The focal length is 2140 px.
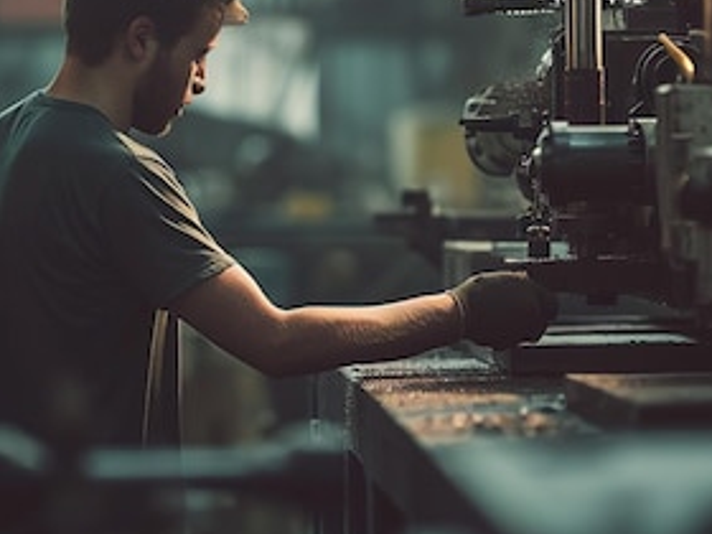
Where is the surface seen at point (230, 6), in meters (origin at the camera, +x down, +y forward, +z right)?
(-0.34, 2.82, -0.17)

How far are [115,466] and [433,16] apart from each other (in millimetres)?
4368

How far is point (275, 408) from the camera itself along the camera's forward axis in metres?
4.62

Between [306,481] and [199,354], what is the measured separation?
3.65m

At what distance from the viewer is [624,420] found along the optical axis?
1.72 meters

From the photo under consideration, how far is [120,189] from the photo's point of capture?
2558 millimetres

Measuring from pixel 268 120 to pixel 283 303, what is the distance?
25.3 inches

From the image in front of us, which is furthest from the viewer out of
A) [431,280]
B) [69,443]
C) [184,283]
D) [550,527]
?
[431,280]

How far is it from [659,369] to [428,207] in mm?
1143

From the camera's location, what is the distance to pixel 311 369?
2503mm

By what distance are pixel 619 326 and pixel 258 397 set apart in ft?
7.21

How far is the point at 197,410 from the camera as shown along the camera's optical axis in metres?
4.91

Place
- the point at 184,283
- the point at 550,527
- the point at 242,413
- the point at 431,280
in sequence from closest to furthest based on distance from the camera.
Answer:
the point at 550,527 < the point at 184,283 < the point at 431,280 < the point at 242,413

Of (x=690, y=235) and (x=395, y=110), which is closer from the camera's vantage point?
(x=690, y=235)

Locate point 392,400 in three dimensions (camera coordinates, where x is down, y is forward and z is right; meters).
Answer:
(0.13, 2.13, 0.04)

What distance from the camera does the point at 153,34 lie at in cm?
272

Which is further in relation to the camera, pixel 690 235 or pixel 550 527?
pixel 690 235

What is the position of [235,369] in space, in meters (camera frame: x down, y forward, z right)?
(0.23, 4.88, -0.27)

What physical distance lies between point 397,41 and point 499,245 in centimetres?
261

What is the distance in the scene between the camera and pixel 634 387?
1.82 metres

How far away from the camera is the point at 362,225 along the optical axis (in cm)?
508

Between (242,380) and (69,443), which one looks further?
(242,380)

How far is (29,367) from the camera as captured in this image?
8.60 ft
